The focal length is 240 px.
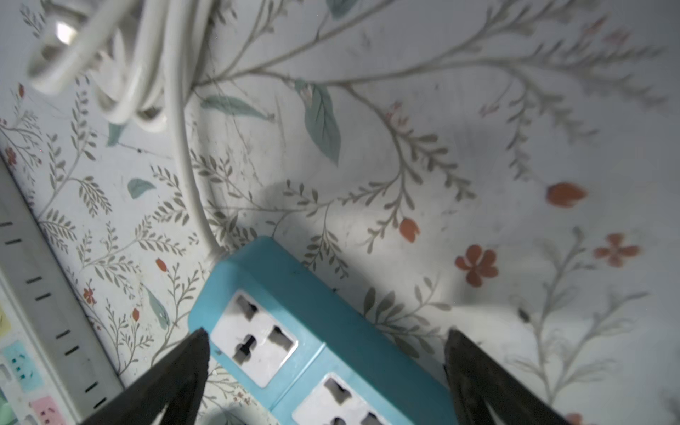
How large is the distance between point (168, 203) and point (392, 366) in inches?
5.83

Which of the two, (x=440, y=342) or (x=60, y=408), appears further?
(x=60, y=408)

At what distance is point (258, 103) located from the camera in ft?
0.385

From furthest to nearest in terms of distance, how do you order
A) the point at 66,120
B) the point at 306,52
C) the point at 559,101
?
the point at 66,120 → the point at 306,52 → the point at 559,101

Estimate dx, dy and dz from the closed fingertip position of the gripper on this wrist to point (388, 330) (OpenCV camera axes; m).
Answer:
(0.032, 0.008, 0.025)

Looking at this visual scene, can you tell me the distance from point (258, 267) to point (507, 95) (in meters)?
0.118

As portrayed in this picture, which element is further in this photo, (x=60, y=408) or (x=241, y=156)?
(x=60, y=408)

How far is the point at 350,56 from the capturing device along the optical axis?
102 mm

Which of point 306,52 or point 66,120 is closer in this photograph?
point 306,52

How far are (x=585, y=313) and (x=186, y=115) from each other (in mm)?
202

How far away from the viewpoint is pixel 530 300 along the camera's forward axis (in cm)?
9.9

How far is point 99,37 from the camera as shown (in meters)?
0.097

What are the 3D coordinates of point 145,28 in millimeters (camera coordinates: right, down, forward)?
(-75, -68, 98)

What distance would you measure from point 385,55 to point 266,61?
0.055 m

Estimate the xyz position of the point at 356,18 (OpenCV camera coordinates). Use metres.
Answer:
(0.012, -0.073, 0.099)

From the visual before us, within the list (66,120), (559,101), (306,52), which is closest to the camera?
(559,101)

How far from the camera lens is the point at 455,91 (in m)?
0.093

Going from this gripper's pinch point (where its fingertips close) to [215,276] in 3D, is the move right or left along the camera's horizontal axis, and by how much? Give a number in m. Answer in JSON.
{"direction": "left", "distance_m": 0.047}

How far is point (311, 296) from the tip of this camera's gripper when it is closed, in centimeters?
2.1

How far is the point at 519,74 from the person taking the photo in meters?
0.087

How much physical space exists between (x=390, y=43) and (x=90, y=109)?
0.596 feet

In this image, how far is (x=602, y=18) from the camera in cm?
7.8

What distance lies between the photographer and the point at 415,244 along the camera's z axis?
0.355ft

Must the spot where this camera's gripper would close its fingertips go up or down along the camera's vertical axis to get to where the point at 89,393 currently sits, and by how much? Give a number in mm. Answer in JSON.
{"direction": "down", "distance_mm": 76}

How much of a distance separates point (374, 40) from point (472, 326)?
0.124 m

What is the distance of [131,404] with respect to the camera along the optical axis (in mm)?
59

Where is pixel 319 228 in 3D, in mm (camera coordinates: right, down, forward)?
(-4, 10, 120)
